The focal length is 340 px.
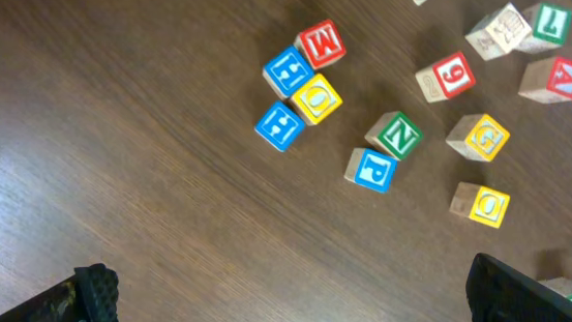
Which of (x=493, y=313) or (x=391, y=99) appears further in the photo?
(x=391, y=99)

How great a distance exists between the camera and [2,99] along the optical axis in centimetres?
27.8

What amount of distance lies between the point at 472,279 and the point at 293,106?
215 millimetres

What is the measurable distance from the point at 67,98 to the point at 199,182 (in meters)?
0.132

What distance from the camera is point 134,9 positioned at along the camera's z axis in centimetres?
28.5

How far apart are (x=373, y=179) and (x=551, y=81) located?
17.9 centimetres

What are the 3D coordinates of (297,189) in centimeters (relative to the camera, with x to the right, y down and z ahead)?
(1.0, 2.6, 30.7)

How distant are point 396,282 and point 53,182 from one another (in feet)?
1.067

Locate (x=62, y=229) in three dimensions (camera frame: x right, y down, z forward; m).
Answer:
(-0.196, 0.060, 0.289)

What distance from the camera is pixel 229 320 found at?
30.9 cm

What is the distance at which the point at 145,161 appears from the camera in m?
0.293

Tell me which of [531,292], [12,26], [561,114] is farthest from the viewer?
[561,114]

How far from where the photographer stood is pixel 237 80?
296mm

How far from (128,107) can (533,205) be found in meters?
0.393

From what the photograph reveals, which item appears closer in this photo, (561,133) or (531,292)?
(531,292)

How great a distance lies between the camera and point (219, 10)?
0.292 m

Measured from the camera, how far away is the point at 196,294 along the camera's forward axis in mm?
304

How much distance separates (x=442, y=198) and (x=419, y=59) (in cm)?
13.2

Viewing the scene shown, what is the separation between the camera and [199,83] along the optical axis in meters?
0.293

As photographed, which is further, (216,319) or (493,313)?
(216,319)

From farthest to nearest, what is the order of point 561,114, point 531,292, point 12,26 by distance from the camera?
point 561,114, point 12,26, point 531,292

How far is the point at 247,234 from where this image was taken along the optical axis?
30.5 centimetres

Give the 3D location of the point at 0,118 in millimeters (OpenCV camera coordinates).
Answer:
(-242, -36, 279)
